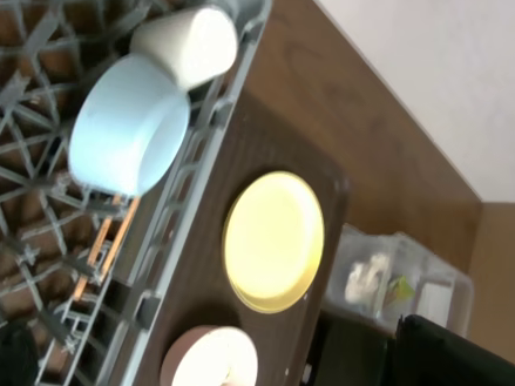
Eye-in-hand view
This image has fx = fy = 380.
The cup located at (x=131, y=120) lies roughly twenty-one centimetres from the fingertips.
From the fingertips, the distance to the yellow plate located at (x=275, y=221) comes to forty-four centimetres.
